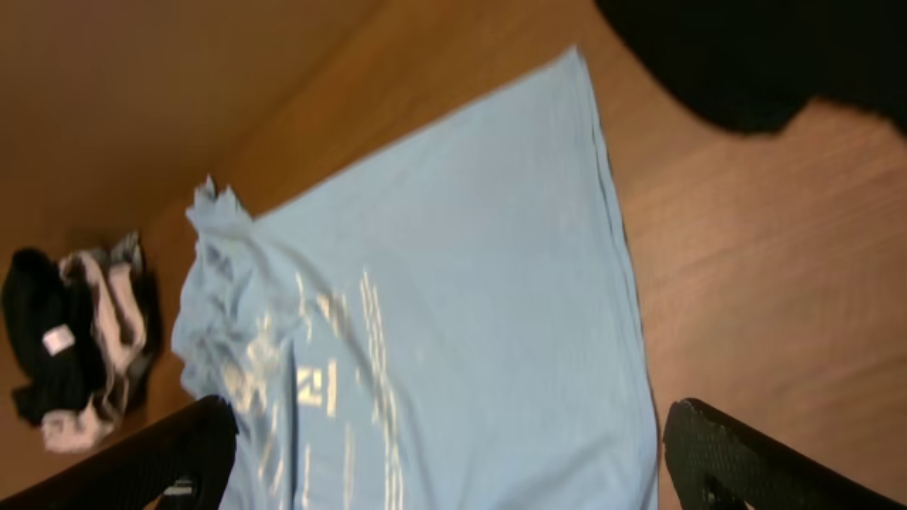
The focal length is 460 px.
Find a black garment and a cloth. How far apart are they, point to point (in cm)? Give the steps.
Black garment: at (46, 305), depth ≈ 63.6 cm
Cloth: at (407, 326), depth ≈ 46.2 cm
Offset across the image ≈ 52.2 cm
Depth offset = 63.6 - 46.2 = 17.4 cm
Straight-line distance = √(offset across the image² + depth offset²) = √(52.2² + 17.4²) = 55.0 cm
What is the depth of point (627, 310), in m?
0.354
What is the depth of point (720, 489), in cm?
7.9
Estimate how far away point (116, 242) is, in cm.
81.3
